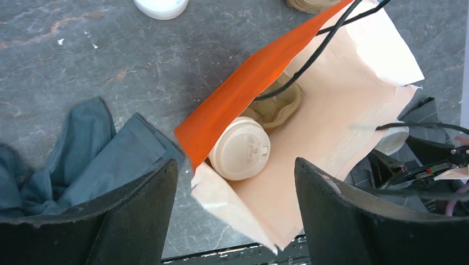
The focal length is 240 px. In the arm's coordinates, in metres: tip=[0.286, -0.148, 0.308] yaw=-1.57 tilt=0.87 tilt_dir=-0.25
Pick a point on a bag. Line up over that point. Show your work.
Bag: at (357, 94)
Spot straight below the gripper: (190, 136)
Error right in the image ≈ 0.187 m
Error up in the image ≈ 0.058 m
Image right, in the arm's axes = (cos(yaw), sin(yaw)) = (cos(-1.57), sin(-1.57)) = (0.001, -1.000)
Image up, in the arm's axes = (-sin(yaw), cos(yaw)) = (1.000, 0.001)
Move = error right × image right + error up × image up = 0.187 × (0.001, -1.000) + 0.058 × (1.000, 0.001) = (0.058, -0.187) m
New position = tip + move = (0.286, -0.148) + (0.058, -0.187) = (0.344, -0.335) m
Length of the move = √(0.058² + (-0.187)²) = 0.196 m
Lined up already (within 0.02 m)? 0.196 ≥ 0.02, so no
